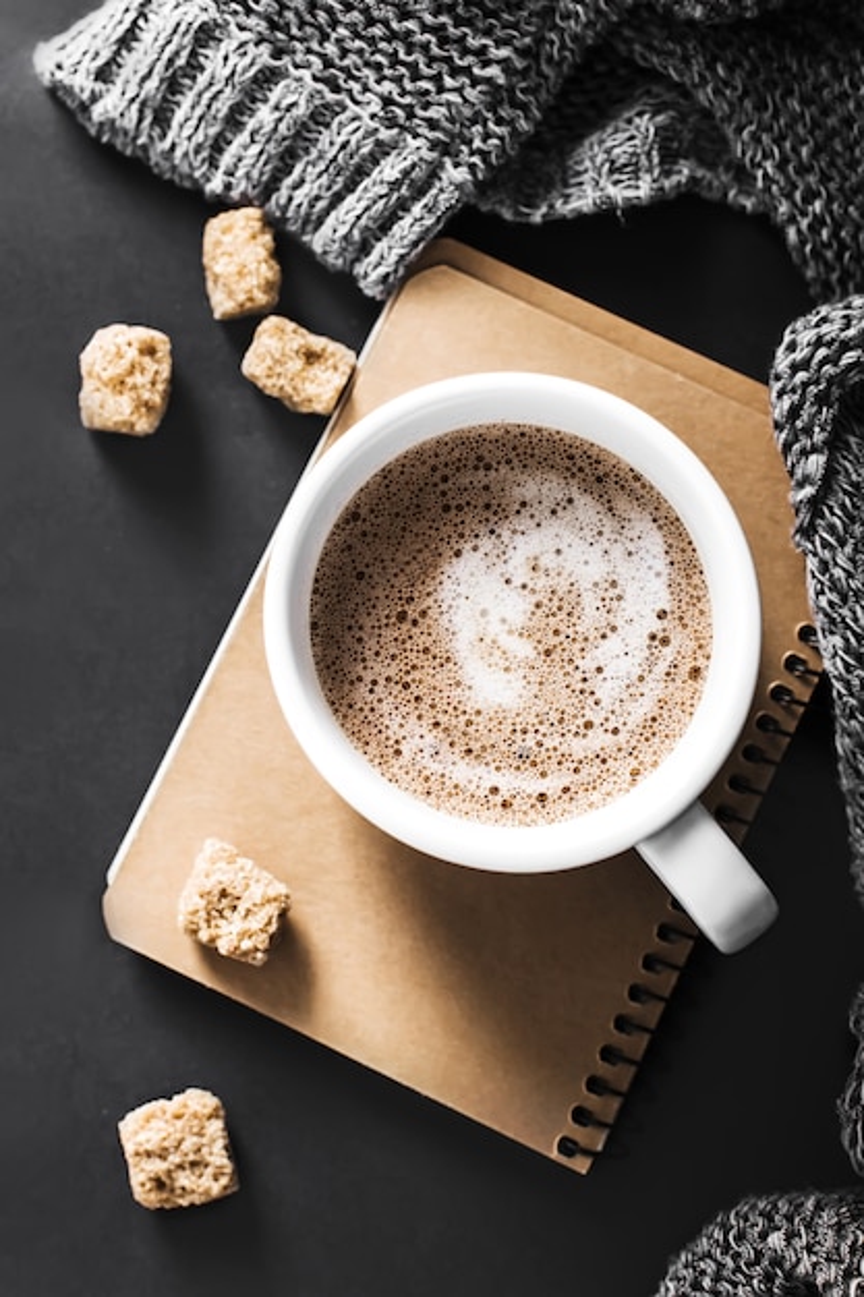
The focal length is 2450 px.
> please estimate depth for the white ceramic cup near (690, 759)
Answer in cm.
42.2 cm or so.
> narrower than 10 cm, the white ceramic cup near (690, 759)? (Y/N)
Y.
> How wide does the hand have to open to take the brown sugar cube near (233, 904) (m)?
0.020 m wide.
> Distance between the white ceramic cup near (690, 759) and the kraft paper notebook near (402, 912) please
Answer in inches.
They're about 2.9 in apart.
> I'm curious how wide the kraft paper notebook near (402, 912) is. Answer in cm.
It's about 10.8 cm across.
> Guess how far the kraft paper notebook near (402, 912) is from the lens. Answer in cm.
Around 46.8 cm.
